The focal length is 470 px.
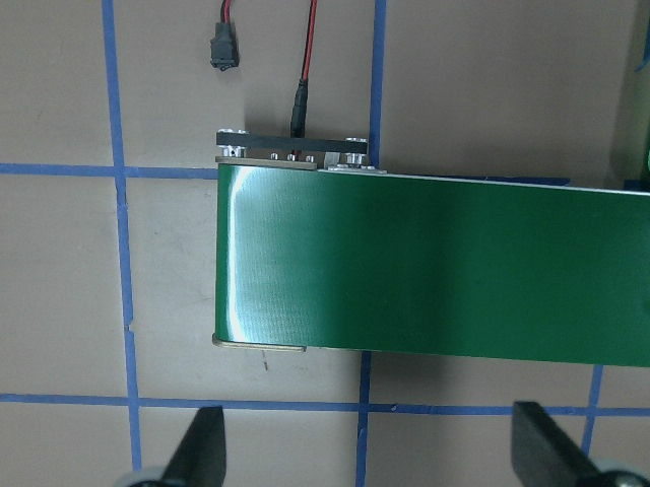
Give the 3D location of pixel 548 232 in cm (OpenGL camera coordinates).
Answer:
(18.0, 1.0, -38.4)

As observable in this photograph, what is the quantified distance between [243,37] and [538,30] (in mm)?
266

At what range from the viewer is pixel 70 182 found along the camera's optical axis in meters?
0.45

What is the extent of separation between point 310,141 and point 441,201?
119 mm

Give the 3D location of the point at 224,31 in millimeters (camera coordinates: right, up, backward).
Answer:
(-90, 187, -411)

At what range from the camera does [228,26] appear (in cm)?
41.2

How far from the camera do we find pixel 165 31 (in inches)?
16.65

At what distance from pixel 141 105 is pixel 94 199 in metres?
0.10

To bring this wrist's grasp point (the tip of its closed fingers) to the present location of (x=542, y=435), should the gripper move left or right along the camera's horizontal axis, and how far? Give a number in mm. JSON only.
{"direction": "right", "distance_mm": 44}

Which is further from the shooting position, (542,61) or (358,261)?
(542,61)

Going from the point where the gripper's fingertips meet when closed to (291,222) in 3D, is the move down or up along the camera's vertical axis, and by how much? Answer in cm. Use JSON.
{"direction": "up", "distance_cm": 7.6}

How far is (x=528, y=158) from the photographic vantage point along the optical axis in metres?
0.45

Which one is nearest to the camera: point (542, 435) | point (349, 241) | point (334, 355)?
point (542, 435)

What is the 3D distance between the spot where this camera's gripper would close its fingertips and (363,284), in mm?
234

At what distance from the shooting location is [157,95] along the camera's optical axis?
43.4 cm

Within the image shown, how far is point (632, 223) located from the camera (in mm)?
383

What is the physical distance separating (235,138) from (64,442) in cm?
38.7

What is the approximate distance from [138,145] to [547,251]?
14.81 inches

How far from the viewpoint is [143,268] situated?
46.7cm

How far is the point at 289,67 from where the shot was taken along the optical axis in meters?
0.43

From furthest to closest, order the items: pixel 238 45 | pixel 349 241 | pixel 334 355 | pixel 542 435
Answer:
1. pixel 334 355
2. pixel 238 45
3. pixel 349 241
4. pixel 542 435

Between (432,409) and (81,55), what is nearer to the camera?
(81,55)

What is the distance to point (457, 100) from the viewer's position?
0.43 meters

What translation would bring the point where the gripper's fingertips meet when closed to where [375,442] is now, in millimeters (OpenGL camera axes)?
(38, -155, -345)

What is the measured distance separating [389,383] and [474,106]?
11.32 inches

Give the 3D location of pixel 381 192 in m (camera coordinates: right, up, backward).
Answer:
(0.043, 0.043, -0.378)
